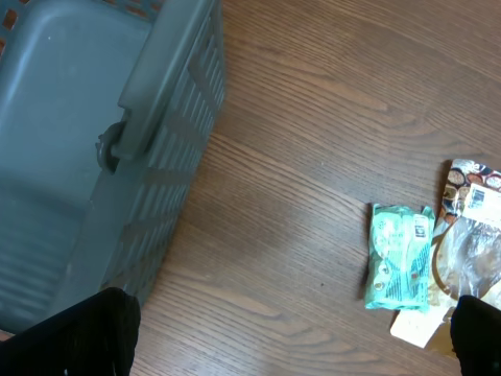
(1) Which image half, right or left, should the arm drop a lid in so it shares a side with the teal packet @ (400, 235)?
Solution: Right
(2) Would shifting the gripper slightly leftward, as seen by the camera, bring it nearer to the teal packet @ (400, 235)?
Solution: No
